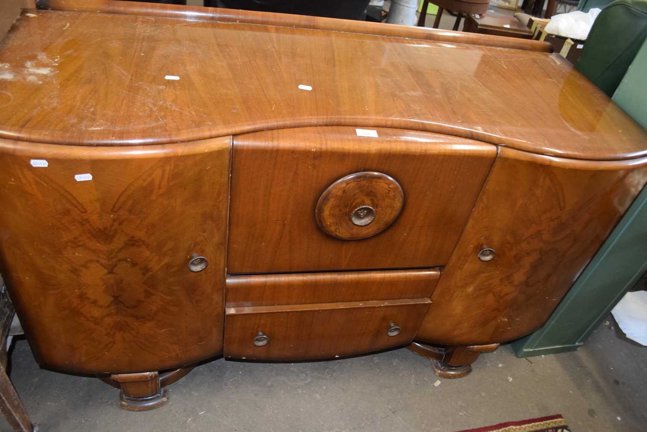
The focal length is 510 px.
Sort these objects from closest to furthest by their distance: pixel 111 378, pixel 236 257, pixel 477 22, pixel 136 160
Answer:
1. pixel 136 160
2. pixel 236 257
3. pixel 111 378
4. pixel 477 22

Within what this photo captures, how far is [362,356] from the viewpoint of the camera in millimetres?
1518

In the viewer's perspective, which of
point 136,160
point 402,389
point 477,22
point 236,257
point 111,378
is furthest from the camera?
point 477,22

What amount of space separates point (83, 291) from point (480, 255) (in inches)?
31.9

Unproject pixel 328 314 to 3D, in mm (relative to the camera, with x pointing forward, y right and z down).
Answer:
(1142, 10, 221)

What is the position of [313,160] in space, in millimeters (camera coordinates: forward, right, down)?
(863, -17, -94)

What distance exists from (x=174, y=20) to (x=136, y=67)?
26 centimetres

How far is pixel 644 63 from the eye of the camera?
115cm

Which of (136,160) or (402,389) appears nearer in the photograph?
(136,160)

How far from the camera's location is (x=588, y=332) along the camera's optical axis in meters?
1.58

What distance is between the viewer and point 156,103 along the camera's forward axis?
2.79 ft

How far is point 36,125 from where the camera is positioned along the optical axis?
757mm

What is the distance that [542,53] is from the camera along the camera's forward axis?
4.39 ft

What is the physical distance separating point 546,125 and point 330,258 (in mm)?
507

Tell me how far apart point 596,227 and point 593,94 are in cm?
31

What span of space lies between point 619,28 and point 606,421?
1077 millimetres

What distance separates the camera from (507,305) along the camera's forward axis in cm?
127

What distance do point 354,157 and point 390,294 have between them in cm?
41

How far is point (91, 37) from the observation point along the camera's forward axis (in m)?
1.00

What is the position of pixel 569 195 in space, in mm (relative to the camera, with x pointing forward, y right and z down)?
(1029, 500, -42)

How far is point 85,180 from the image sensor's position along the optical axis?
780 millimetres

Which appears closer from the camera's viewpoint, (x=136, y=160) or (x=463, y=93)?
(x=136, y=160)
